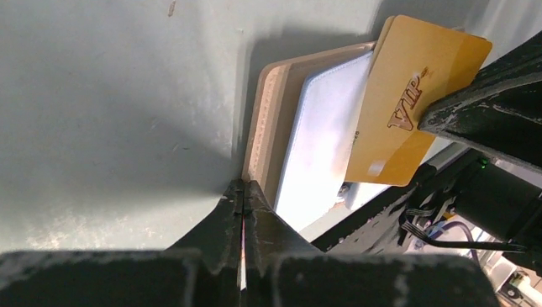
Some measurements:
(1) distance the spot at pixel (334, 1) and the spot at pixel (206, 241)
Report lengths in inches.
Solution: Roughly 3.9 inches.
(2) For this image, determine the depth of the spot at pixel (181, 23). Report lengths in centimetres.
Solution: Roughly 9.7 centimetres.
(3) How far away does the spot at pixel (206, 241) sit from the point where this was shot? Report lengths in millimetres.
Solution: I'd say 85 millimetres.
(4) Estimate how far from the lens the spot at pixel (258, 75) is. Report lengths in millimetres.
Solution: About 127 millimetres from the camera.
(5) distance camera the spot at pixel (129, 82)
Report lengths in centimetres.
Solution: About 9.5 centimetres.
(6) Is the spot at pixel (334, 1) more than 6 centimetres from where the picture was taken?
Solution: Yes.
